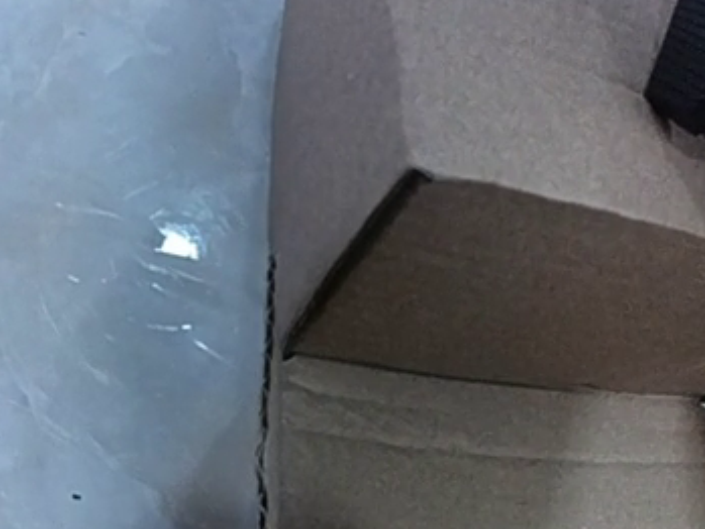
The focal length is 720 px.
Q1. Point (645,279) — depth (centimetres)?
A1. about 9.9 centimetres

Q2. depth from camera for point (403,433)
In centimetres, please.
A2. about 12.5 centimetres

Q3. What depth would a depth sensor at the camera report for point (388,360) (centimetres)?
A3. about 12.6 centimetres

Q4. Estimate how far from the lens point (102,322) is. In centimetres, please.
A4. about 11.8 centimetres

